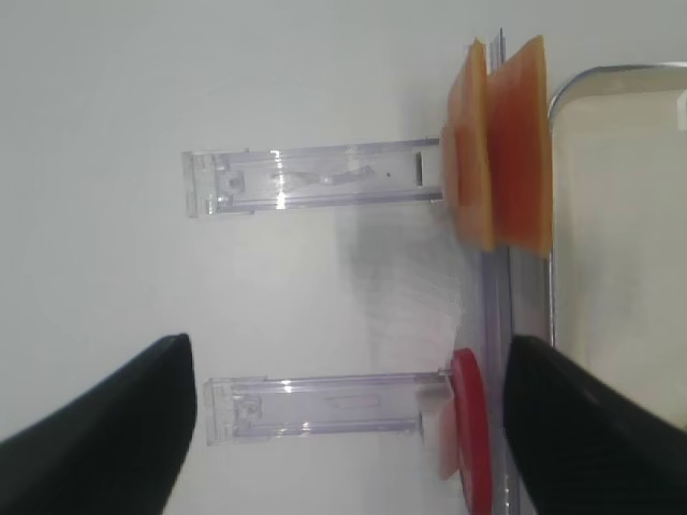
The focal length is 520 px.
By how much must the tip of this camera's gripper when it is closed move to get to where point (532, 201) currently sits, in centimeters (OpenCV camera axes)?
(7.7, -4.1, 9.9)

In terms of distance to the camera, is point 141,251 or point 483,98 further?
point 141,251

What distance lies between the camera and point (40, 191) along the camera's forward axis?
330 mm

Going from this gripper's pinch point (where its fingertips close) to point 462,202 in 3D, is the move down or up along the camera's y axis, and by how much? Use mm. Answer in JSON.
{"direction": "up", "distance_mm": 43}

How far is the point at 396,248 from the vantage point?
1.034 ft

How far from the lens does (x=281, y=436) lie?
33.1 cm

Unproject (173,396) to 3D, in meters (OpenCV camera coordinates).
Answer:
(-0.034, 0.033, 0.105)

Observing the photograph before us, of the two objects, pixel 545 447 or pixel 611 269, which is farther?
pixel 611 269

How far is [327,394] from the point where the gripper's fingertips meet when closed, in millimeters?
218

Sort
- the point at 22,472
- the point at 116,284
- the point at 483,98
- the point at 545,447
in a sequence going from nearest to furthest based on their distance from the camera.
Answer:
the point at 22,472, the point at 545,447, the point at 483,98, the point at 116,284

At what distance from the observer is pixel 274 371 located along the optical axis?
1.075ft

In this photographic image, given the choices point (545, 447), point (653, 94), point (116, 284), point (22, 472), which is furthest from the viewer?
point (116, 284)

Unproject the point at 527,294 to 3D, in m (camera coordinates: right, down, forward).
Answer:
(0.108, 0.036, 0.311)

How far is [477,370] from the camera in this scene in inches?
10.72

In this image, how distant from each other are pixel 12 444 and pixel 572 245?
0.964 ft

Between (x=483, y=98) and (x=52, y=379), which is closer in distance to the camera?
(x=483, y=98)

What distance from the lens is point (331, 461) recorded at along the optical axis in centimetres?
32.9

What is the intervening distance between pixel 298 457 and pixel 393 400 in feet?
0.229

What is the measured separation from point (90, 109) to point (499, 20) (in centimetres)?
24.8

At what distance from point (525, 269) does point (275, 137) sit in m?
0.168

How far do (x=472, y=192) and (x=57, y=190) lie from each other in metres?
0.254

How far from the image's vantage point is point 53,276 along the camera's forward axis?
0.333 m

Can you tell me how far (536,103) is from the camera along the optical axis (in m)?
0.209

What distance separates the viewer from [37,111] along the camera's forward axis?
0.326m

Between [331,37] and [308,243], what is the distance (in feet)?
0.400

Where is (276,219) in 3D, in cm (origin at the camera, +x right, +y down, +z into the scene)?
(-4.2, -0.8, 31.9)

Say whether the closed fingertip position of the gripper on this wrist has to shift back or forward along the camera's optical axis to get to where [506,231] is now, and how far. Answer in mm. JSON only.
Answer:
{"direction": "forward", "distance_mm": 126}
